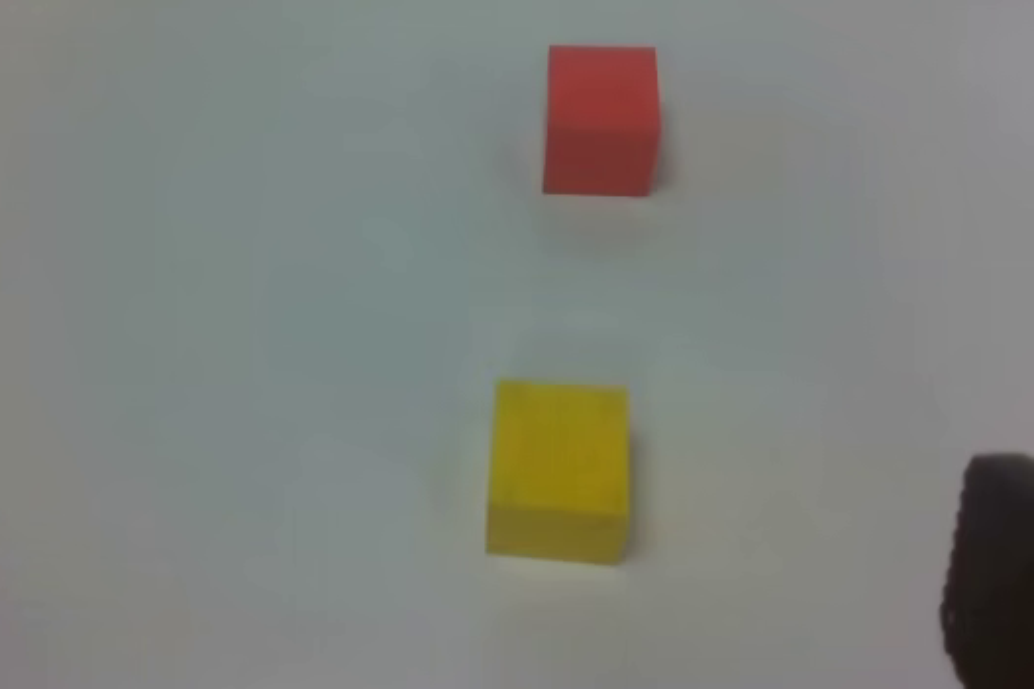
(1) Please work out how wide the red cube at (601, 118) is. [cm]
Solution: 4.1 centimeters
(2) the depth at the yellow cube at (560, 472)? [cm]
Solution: 34.5 centimeters
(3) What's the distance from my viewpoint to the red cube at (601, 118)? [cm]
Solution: 42.8 centimeters
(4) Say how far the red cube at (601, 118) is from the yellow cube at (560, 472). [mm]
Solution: 141 millimeters
